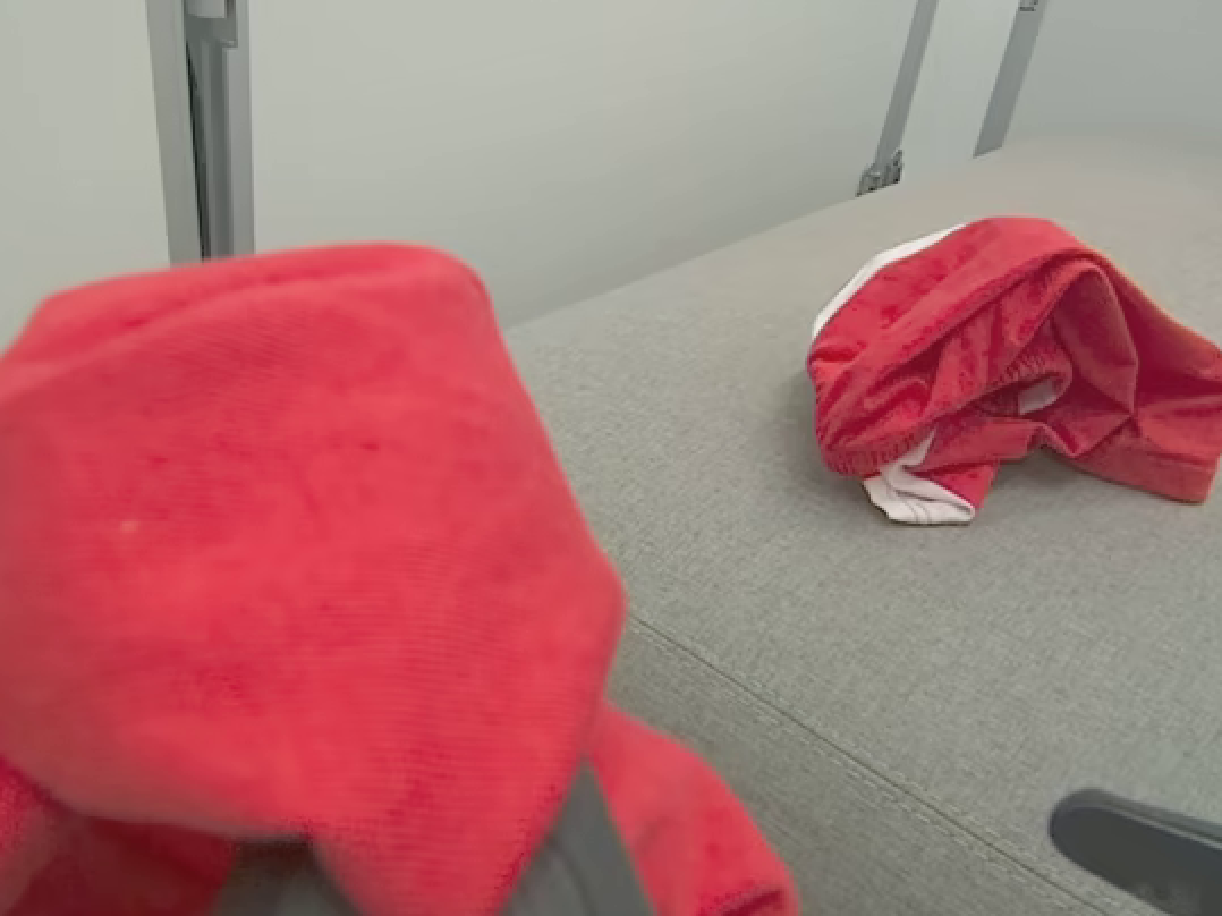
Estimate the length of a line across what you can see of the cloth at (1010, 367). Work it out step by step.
Actual span ≈ 17.0 cm
Edge pixels: (814, 384), (1218, 349)
Span in pixels = √((1218 - 814)² + (384 - 349)²) = 406 px
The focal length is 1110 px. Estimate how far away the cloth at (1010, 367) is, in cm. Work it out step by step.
Depth = focal length × actual span / span in pixels = 1110 × 17.0 / 406 = 46.5 cm
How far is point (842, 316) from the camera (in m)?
0.504
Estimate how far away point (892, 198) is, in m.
0.880
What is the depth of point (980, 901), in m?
0.367
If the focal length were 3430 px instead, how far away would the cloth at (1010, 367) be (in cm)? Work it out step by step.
Depth = focal length × actual span / span in pixels = 3430 × 17.0 / 406 = 143.6 cm
